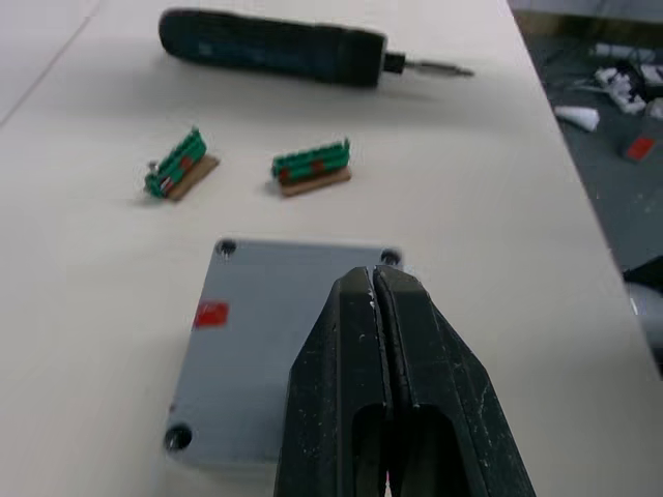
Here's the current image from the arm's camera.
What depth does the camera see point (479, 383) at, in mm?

62 millimeters.

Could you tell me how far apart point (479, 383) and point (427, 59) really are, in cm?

31.4 centimeters.

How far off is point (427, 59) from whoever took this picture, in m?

0.322 meters.

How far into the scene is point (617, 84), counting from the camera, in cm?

137.4 centimeters.

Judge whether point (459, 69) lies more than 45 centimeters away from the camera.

No.

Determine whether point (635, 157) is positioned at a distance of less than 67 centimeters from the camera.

No.

